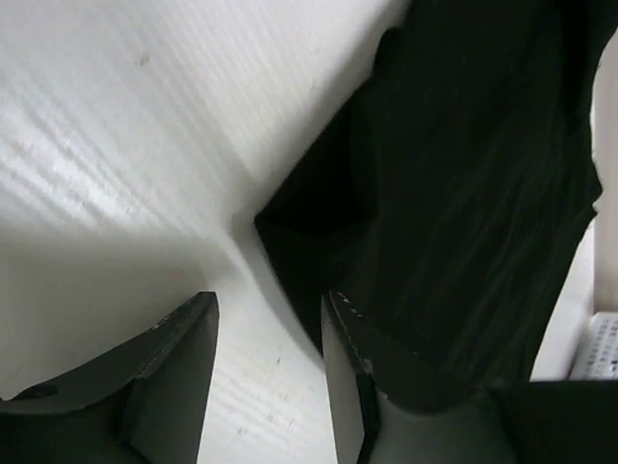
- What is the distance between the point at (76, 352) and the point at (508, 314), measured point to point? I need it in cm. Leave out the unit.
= 32.6
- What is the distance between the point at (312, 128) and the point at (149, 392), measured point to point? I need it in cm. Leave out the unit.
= 11.7
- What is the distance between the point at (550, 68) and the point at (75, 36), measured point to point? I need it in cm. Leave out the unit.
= 31.7
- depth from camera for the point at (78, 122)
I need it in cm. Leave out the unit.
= 11.1
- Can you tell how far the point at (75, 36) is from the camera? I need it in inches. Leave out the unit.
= 4.2
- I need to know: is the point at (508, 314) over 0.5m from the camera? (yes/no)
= No.
